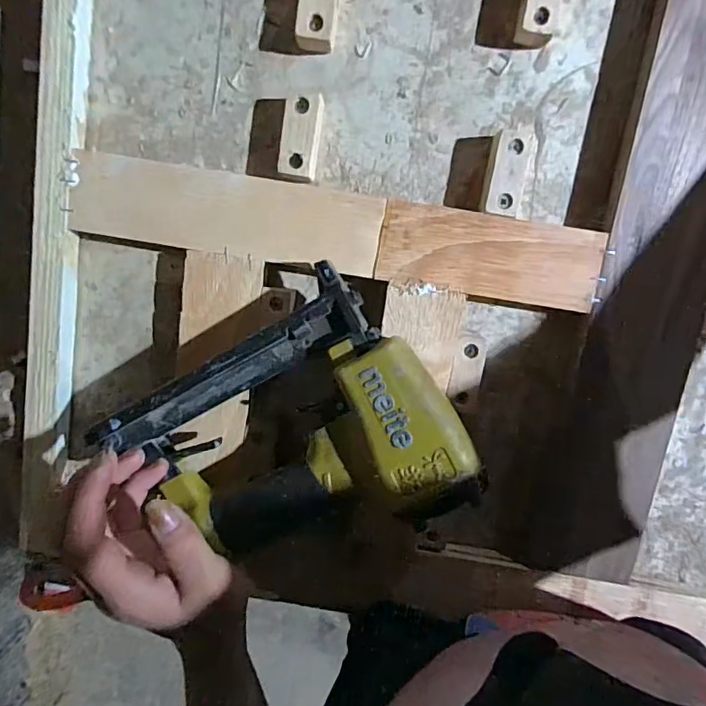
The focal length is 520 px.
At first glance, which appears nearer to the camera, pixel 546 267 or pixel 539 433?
pixel 546 267

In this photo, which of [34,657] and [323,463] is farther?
[34,657]

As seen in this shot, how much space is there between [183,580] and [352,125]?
0.944 feet

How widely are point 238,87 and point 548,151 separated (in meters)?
0.204

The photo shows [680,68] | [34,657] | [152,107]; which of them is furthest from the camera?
[34,657]

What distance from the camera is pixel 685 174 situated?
0.315 metres

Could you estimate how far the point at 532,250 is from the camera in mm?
329

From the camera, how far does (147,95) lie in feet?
1.119

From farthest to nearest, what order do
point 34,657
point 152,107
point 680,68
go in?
point 34,657, point 152,107, point 680,68

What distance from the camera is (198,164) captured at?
346mm

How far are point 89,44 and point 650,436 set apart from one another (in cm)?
44.2

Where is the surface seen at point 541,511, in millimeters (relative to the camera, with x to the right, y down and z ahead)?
(134, 112, 368)

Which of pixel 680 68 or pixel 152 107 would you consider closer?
pixel 680 68

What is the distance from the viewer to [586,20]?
12.69 inches

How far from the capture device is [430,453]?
28.7 centimetres

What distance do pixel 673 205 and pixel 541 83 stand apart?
0.112m

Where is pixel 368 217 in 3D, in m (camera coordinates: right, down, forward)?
(0.010, -0.086, 0.330)

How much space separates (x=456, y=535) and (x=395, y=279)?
189mm

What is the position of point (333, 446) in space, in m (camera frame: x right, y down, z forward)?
(-0.012, 0.057, 0.314)

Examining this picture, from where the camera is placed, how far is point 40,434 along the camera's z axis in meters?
0.363

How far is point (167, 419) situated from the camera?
1.096 feet

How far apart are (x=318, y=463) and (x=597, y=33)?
12.49 inches

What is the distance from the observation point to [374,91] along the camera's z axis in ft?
1.096
